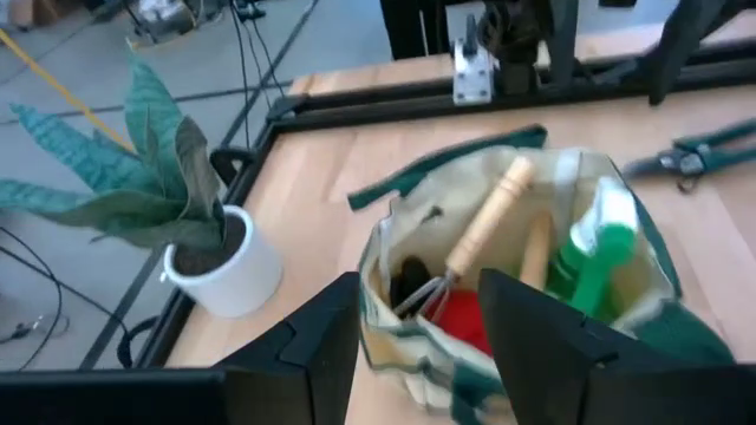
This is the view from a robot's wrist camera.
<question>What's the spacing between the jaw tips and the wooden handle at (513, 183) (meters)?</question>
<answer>0.178</answer>
